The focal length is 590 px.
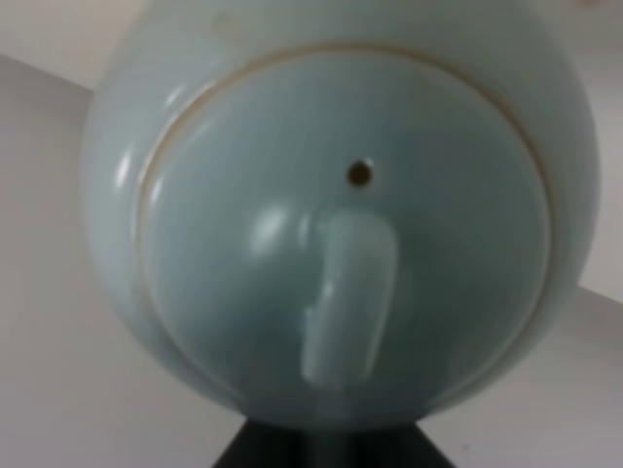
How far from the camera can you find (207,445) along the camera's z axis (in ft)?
1.309

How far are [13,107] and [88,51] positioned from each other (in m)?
0.134

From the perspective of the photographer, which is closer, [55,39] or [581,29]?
[581,29]

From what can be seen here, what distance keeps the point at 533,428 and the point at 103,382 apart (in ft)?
0.959

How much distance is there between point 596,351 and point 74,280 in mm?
368

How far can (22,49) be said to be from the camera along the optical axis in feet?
1.378

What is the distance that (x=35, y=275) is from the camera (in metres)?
0.436

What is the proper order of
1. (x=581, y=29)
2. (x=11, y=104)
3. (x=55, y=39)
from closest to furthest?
(x=581, y=29) → (x=55, y=39) → (x=11, y=104)

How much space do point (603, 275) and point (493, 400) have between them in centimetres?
10.9

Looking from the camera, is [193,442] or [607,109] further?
[193,442]

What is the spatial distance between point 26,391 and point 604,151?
38.8 cm

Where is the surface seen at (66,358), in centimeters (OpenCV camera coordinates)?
(-17.6, 8.4, 41.9)

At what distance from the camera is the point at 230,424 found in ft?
1.317

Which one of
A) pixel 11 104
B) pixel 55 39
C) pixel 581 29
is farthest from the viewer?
pixel 11 104

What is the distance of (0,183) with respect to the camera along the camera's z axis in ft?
1.497

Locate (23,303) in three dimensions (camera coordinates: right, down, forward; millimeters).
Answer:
(-211, 47, 431)

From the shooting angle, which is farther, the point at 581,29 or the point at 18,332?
the point at 18,332

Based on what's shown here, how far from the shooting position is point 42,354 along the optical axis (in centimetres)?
42.0

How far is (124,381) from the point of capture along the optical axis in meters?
0.413

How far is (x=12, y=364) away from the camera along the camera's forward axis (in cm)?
41.9

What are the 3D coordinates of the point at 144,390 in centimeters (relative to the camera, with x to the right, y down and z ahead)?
(-11.9, 10.5, 41.1)

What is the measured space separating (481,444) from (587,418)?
71mm

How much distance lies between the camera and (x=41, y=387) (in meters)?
0.414
